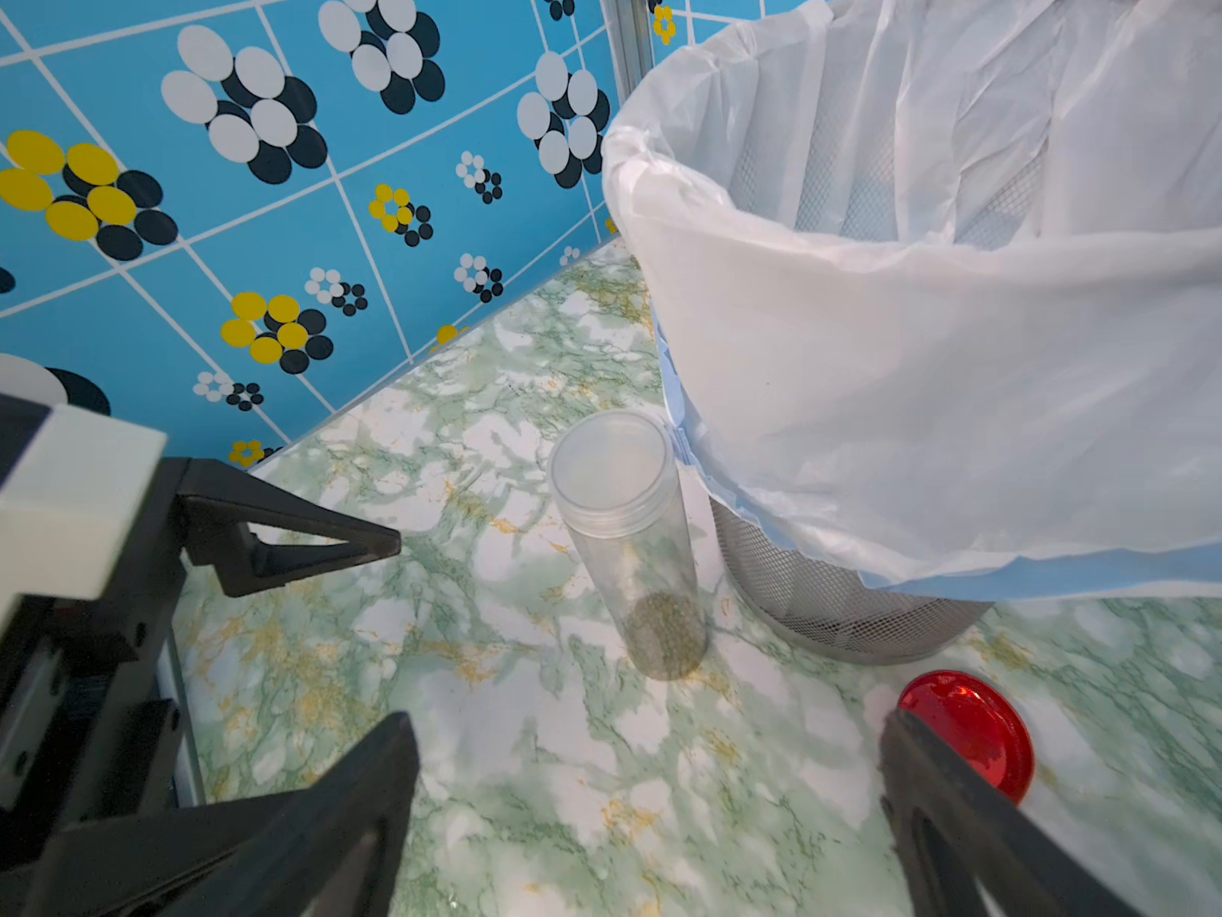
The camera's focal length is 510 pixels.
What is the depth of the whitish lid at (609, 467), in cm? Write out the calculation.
True span ≈ 5.4 cm
Endpoints: (595, 414), (628, 534)
Span in pixels = √((628 - 595)² + (534 - 414)²) = 124 px
Depth = focal length × true span / span in pixels = 510 × 5.4 / 124 = 22.2 cm
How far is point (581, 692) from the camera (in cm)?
33.2
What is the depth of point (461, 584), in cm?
39.4
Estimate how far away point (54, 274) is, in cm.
41.7
